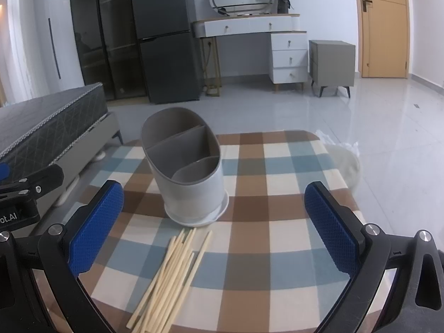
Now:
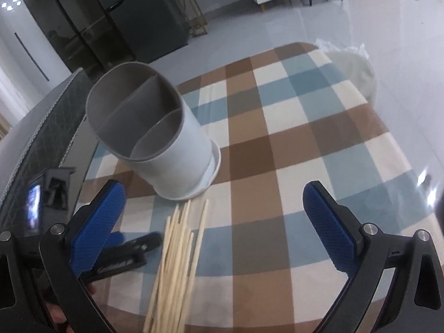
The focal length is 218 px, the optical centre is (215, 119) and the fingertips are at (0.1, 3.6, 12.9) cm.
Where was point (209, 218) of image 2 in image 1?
[210, 245]
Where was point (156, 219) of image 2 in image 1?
[161, 236]
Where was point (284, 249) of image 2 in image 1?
[267, 276]
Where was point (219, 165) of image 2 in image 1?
[226, 208]
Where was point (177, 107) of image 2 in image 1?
[214, 155]
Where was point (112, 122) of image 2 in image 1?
[160, 148]
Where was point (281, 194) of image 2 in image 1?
[270, 238]
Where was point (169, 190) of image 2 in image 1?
[182, 215]
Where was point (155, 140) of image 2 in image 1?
[191, 173]
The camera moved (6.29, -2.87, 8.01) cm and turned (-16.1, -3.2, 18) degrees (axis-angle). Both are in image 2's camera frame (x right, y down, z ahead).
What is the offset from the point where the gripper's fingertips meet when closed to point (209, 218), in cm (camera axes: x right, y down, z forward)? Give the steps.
In image 1: (210, 245)
Lens distortion: too large to triangulate
Depth ~ 25.3 cm
Right of the camera ~ -0.7 cm
Down from the camera ~ 12.4 cm
From the fingertips = (right, down, depth) - fingertips = (-0.7, 12.4, 25.3) - (0.1, 3.6, 12.9) = (-0.8, 8.8, 12.4) cm
Is that point where the fingertips would close? no
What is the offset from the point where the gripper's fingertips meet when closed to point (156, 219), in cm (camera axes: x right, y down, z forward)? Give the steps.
In image 1: (161, 236)
Lens distortion: too large to triangulate
Depth ~ 28.1 cm
Right of the camera ~ -8.4 cm
Down from the camera ~ 14.3 cm
From the fingertips = (right, down, depth) - fingertips = (-8.4, 14.3, 28.1) - (0.1, 3.6, 12.9) = (-8.5, 10.7, 15.2) cm
Is that point where the fingertips would close? no
